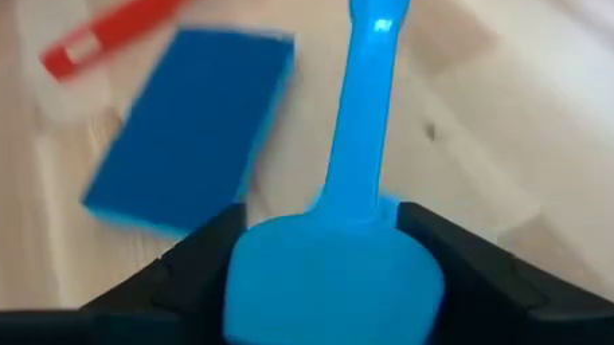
The z-distance from the camera to the spot at <278, 121> is 0.196 meters.
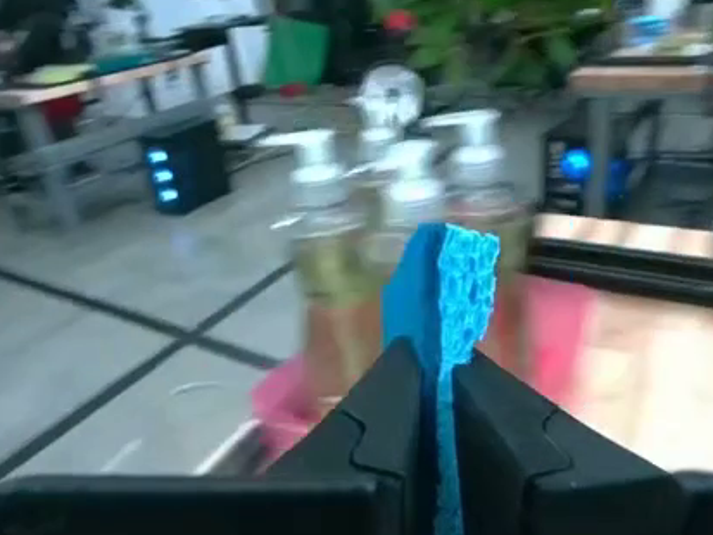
The z-distance from the camera to the spot at <201, 149> is 3.438 meters.
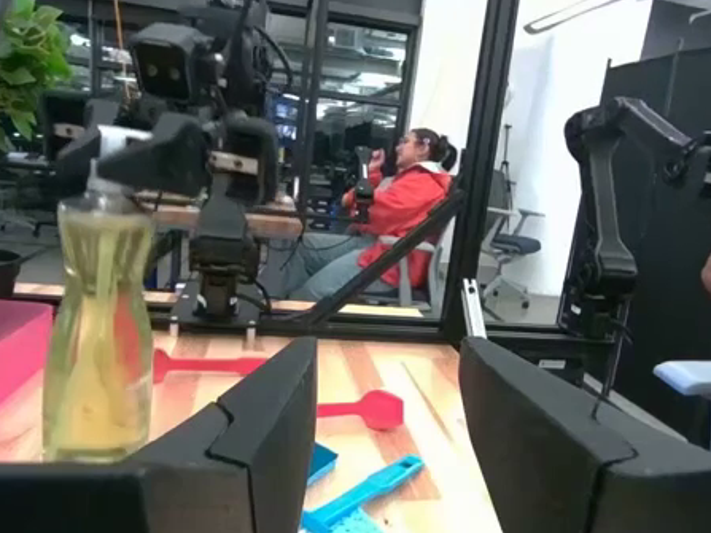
The z-distance from the camera to the spot at <470, 34> is 4.263 meters.
